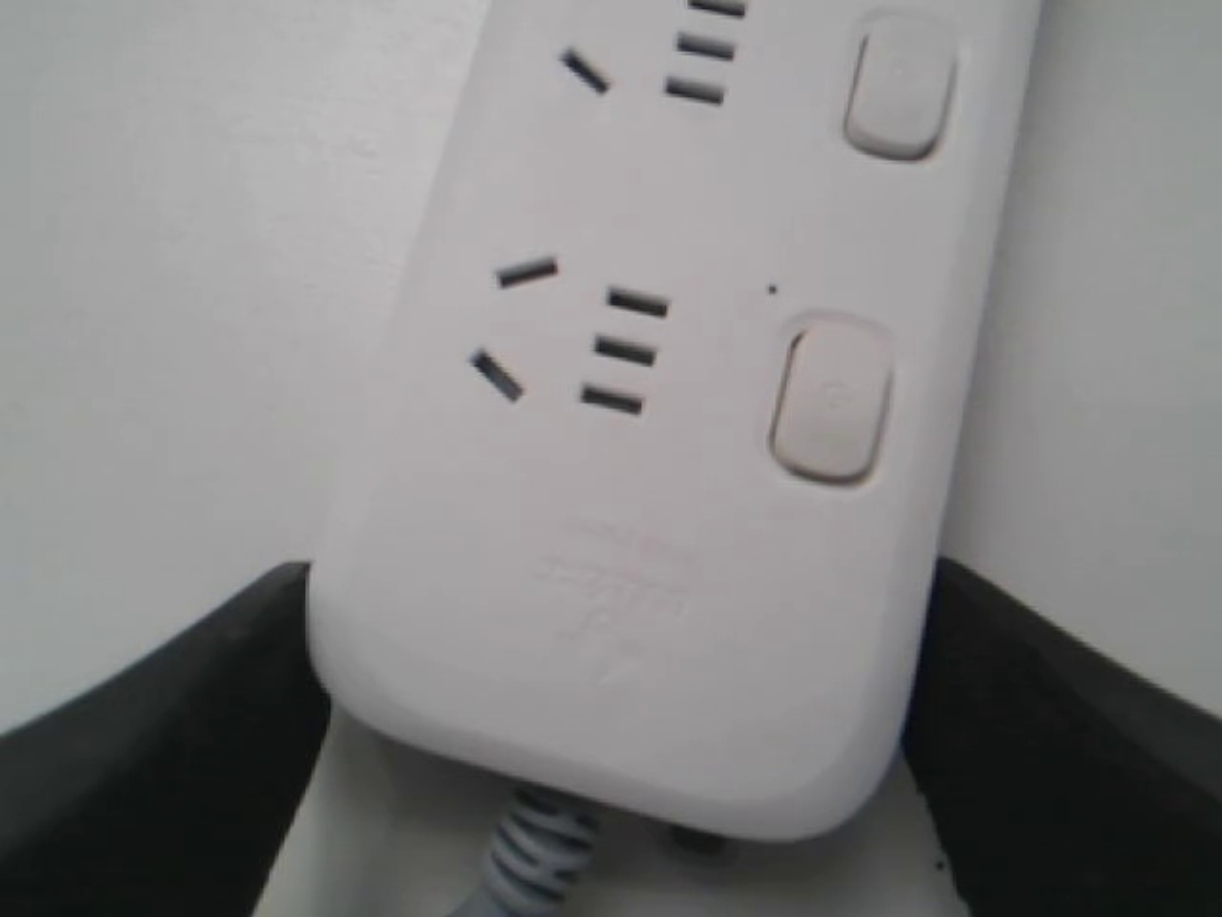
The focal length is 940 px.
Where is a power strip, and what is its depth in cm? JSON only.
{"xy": [669, 480], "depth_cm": 10.8}
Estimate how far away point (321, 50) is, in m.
0.15
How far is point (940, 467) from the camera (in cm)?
11.2
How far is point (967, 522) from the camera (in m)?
0.14
